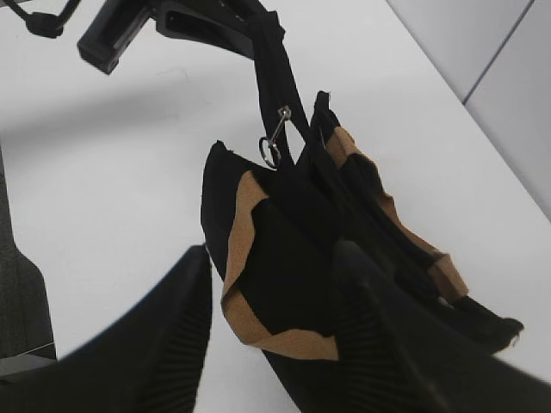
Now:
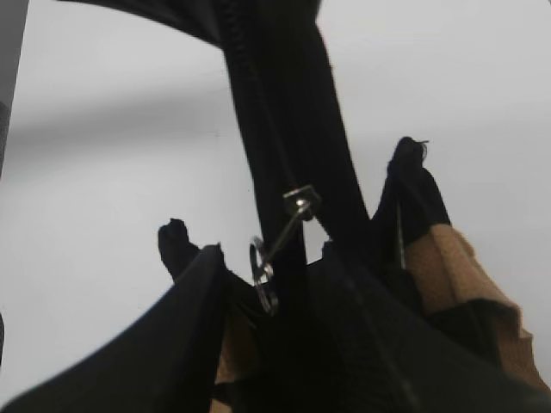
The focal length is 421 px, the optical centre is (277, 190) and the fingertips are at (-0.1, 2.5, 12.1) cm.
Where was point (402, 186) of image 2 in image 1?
[321, 113]
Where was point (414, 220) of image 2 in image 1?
[327, 129]
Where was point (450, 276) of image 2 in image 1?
[343, 147]
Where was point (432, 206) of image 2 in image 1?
[334, 121]
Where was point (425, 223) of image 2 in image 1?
[332, 127]
